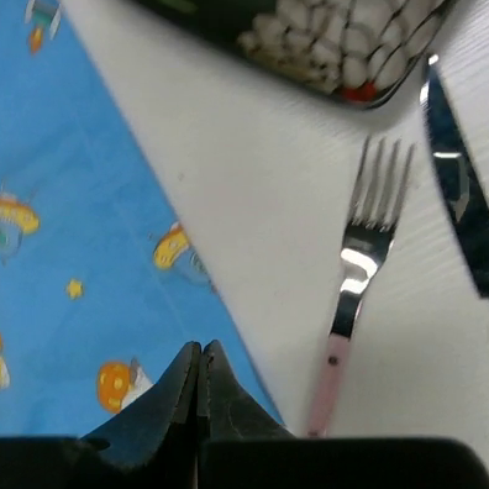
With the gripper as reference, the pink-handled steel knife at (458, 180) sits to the right.
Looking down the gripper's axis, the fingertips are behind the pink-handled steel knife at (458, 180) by 9.8 cm.
